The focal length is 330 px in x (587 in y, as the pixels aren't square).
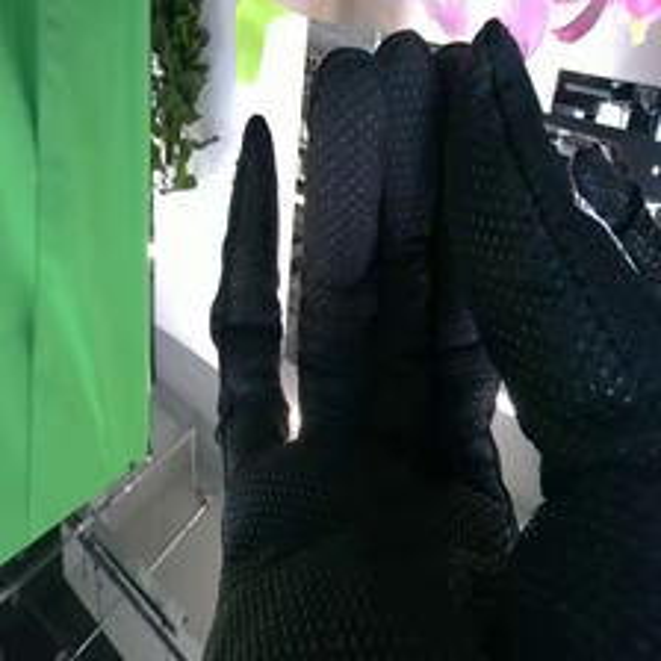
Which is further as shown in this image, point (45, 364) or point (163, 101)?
point (163, 101)

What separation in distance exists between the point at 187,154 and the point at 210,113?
0.937ft

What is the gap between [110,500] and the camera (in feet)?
8.833

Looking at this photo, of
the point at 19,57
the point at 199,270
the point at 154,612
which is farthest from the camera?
the point at 199,270

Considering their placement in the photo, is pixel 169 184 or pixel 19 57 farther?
pixel 169 184

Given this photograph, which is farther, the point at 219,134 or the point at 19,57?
the point at 219,134

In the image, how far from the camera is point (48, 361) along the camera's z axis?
108.0 cm

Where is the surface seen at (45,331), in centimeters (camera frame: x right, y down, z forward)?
(-92.1, 0.7, 105.6)

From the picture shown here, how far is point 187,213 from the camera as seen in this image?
10.303 ft

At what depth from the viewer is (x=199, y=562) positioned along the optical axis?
9.552ft

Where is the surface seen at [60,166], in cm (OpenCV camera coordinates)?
(-83.0, -27.6, 100.3)

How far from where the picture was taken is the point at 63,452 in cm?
117.2

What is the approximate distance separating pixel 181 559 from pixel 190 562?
0.076 m

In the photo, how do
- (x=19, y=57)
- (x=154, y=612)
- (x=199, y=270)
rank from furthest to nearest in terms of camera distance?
(x=199, y=270) > (x=154, y=612) > (x=19, y=57)

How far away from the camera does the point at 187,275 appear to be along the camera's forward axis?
10.812ft

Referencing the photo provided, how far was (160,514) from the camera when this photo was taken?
305.7 cm

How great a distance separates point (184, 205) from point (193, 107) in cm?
60.1

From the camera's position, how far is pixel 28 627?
231.1 centimetres

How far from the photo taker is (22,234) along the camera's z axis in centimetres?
96.5

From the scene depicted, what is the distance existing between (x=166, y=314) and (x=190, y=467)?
3.088ft

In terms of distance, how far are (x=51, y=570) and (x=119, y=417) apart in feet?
6.663

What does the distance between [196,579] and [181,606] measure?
1.135 ft

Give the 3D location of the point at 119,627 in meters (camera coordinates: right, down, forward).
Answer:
(-1.578, 1.239, 2.433)
